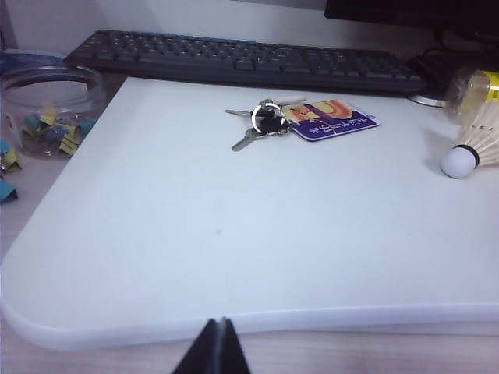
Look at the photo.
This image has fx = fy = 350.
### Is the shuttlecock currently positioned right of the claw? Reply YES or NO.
YES.

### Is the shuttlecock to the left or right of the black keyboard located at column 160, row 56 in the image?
Right.

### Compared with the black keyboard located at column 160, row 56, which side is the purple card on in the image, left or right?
Right.

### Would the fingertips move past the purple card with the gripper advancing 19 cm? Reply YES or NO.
NO.

